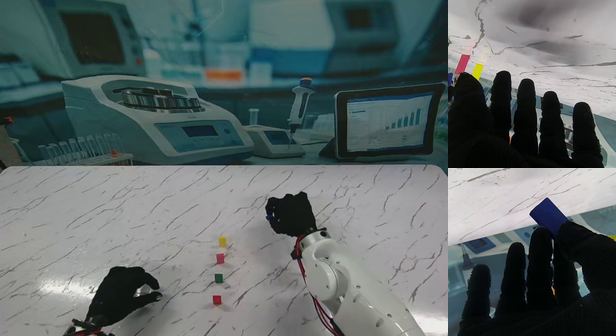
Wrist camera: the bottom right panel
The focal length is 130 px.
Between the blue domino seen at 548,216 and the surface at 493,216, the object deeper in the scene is the surface at 493,216.
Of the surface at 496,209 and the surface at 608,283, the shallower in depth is the surface at 608,283.
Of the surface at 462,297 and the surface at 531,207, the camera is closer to the surface at 531,207.
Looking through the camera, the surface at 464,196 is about 0.142 m away.
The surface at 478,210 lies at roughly 0.187 m from the camera.
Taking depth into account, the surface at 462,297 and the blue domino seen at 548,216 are 0.481 m apart.
